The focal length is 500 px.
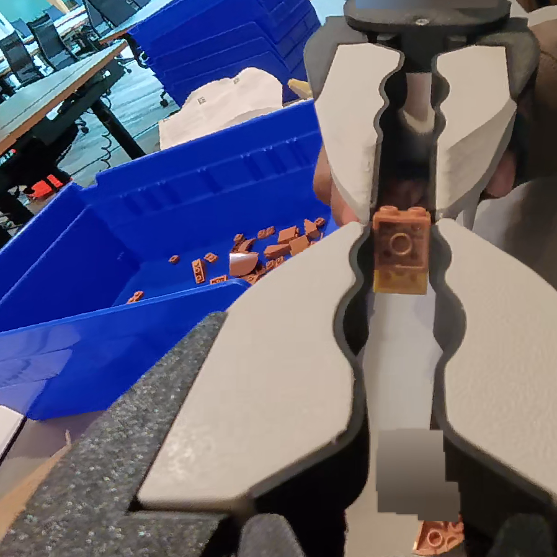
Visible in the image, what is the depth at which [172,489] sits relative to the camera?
7.0cm

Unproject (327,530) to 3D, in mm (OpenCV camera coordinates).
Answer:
(27, 121, 248)

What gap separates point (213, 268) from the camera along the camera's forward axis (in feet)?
1.632

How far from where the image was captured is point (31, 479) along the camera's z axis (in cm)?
39.5

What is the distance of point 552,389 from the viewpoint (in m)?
0.070

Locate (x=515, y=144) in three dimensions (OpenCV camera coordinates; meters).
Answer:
(0.139, -0.080, 0.268)

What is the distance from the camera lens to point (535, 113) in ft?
0.883

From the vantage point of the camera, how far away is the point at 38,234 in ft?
1.657

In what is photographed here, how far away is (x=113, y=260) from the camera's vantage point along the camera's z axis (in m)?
0.557

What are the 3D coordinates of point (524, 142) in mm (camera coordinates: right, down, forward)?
(150, -84, 276)

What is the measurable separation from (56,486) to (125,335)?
25.5 cm

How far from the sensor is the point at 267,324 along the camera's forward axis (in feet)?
0.312

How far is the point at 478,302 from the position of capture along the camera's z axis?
0.090 m
